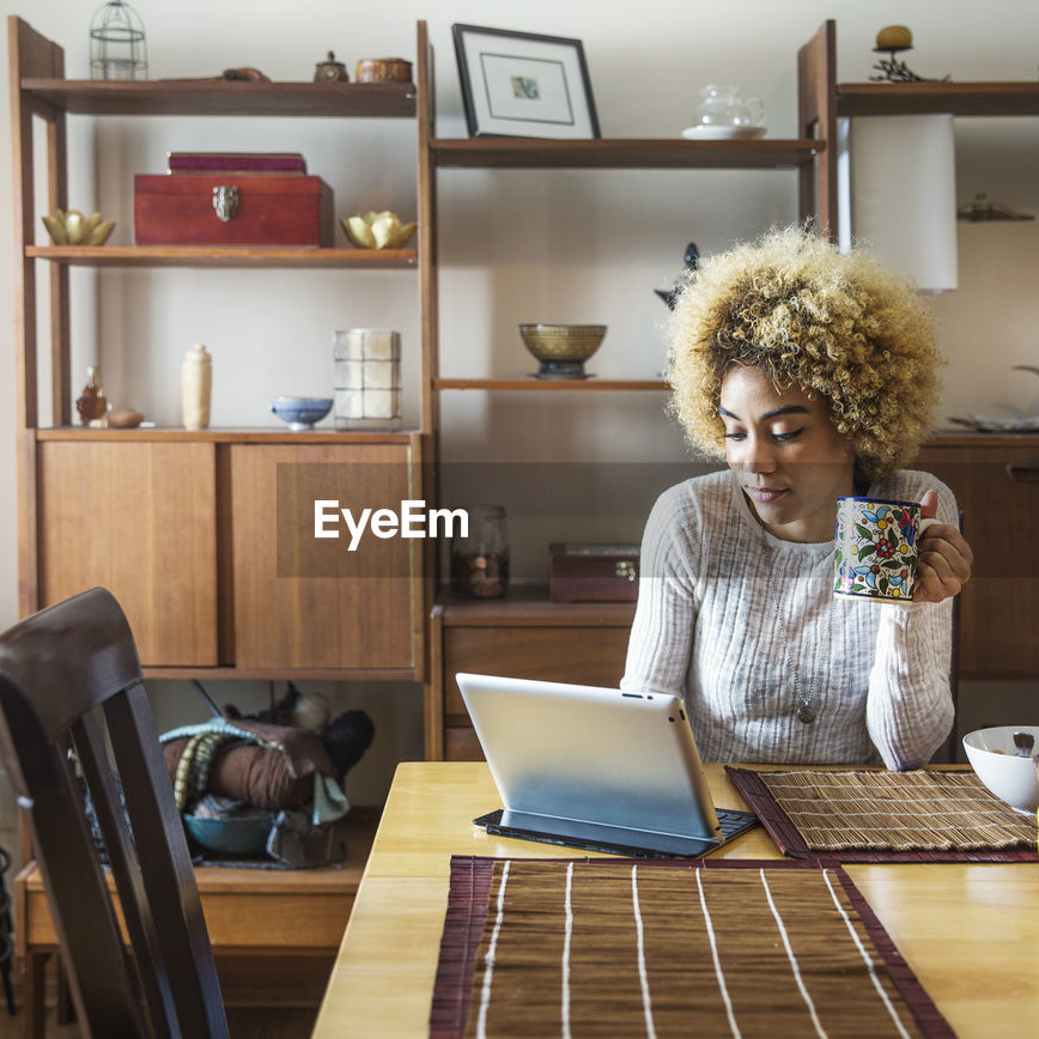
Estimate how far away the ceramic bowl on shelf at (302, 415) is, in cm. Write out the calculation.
Opposite edges: (271, 409), (331, 410)
Actual size ≈ 12.3 cm
Size in the image = √((331 - 271)² + (410 - 409)²) = 60 px
Focal length ≈ 1260 px
Depth = focal length × actual size / size in the image = 1260 × 12.3 / 60 = 258.3 cm
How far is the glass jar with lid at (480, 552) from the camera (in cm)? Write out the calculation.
Opposite edges: (481, 505), (481, 598)
Actual size ≈ 19.8 cm
Size in the image = 598 - 505 = 93 px
Depth = focal length × actual size / size in the image = 1260 × 19.8 / 93 = 268.3 cm
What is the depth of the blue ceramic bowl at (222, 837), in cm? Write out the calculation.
Opposite edges: (185, 830), (272, 826)
Actual size ≈ 16.6 cm
Size in the image = √((272 - 185)² + (830 - 826)²) = 87 px
Depth = focal length × actual size / size in the image = 1260 × 16.6 / 87 = 240.4 cm
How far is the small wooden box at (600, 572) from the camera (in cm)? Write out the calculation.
Opposite edges: (550, 572), (639, 572)
Actual size ≈ 18.1 cm
Size in the image = 639 - 550 = 89 px
Depth = focal length × actual size / size in the image = 1260 × 18.1 / 89 = 256.2 cm
